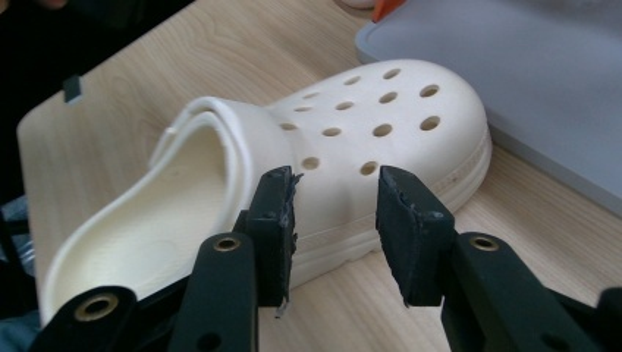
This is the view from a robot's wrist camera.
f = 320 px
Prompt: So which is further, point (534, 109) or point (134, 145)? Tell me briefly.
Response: Point (134, 145) lies farther out.

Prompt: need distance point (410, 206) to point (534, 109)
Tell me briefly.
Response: My estimate is 6.8 inches.

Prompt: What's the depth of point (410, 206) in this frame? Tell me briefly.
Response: About 3.1 inches.

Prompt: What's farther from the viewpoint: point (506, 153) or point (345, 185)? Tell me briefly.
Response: My answer is point (506, 153).

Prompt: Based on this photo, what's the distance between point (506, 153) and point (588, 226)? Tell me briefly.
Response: It comes to 2.2 inches.

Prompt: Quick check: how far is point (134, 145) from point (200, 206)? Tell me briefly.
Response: It comes to 6.1 inches.

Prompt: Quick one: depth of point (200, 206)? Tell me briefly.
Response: Maybe 7.2 inches.

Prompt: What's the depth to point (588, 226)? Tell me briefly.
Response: 6.5 inches or so.

